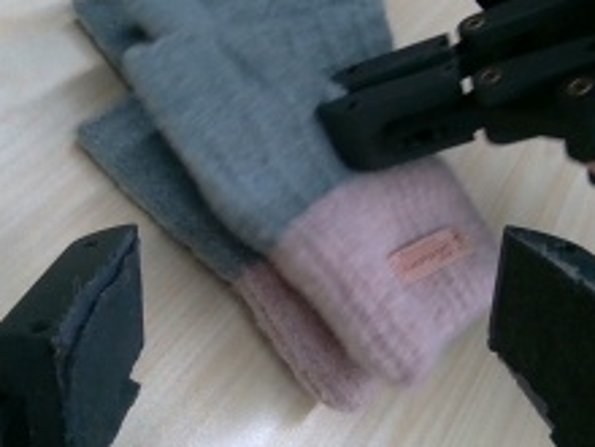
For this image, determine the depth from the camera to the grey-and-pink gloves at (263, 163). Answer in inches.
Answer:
6.3 inches.
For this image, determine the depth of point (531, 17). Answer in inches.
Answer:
6.7 inches.
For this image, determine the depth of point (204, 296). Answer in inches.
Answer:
7.0 inches.
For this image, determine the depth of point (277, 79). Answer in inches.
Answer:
6.9 inches.
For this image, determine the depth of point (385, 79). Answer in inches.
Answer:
6.8 inches.
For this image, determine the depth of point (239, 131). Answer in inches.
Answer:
6.3 inches.
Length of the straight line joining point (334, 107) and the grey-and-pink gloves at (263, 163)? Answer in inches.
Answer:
1.1 inches.
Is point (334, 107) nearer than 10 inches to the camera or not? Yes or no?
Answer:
Yes.
